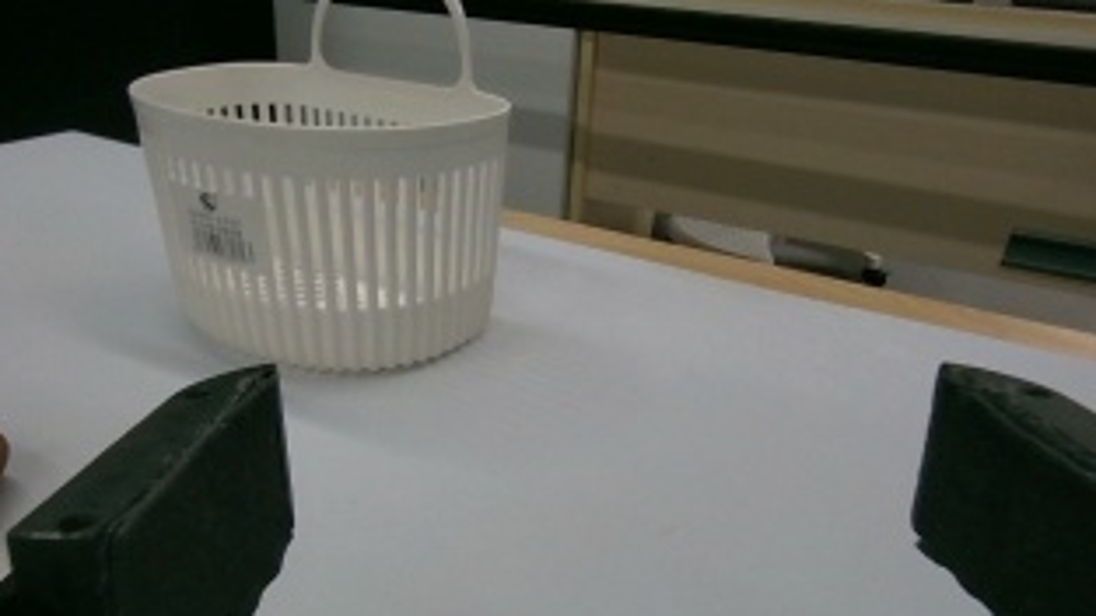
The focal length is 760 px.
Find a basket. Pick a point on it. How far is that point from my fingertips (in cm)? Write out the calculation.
Where the fingertips would meet: at (597, 397), depth ≈ 11.2 cm
Basket: at (323, 169), depth ≈ 26.3 cm
Forward = object depth − fingertip depth = 26.3 − 11.2 = 15.1 cm
Right of the fingertips ≈ -8.3 cm
Down from the fingertips ≈ -7.0 cm
Distance = √(forward² + right² + down²) = √(15.1² + (-8.3)² + (-7.0)²) = 18.6 cm
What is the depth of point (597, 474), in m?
0.260
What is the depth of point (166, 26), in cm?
147.3
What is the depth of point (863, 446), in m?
0.283
